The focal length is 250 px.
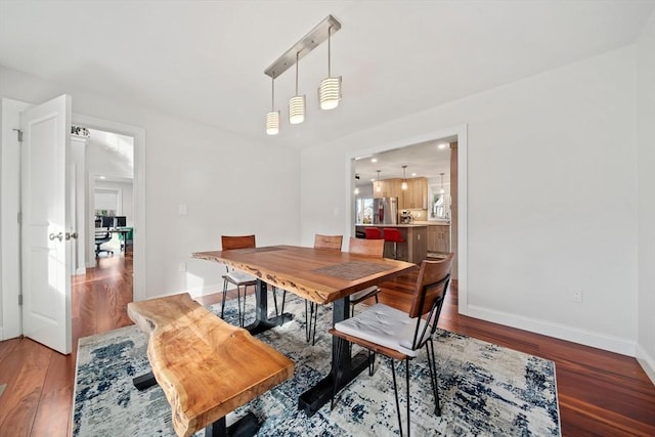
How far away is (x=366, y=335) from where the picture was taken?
127 centimetres

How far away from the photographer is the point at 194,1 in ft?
4.96

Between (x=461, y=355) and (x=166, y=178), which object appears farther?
(x=166, y=178)

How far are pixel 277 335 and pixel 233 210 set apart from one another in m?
2.17

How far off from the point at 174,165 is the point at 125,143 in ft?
14.0

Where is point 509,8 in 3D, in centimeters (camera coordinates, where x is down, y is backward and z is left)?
(-129, -157, -112)

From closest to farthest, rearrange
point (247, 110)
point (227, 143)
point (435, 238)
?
point (247, 110) < point (227, 143) < point (435, 238)

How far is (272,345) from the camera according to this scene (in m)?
2.07

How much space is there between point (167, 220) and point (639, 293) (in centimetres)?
450

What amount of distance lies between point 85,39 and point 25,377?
2345 millimetres

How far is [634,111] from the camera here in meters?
1.92

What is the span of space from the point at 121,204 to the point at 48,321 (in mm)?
10174

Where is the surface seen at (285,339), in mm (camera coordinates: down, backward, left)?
(1022, -2150, 360)

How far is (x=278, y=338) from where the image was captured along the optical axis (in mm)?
2174

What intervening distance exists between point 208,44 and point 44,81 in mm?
1785

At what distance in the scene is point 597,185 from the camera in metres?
2.05

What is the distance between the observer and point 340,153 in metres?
4.07

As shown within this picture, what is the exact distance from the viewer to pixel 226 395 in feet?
2.75

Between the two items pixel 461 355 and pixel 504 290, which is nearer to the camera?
pixel 461 355

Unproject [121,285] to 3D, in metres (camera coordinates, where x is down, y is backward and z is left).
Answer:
(1.05, -4.03, 3.27)

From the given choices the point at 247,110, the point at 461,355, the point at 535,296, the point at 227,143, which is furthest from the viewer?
the point at 227,143

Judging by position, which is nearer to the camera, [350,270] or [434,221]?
[350,270]

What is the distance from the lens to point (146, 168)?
116 inches
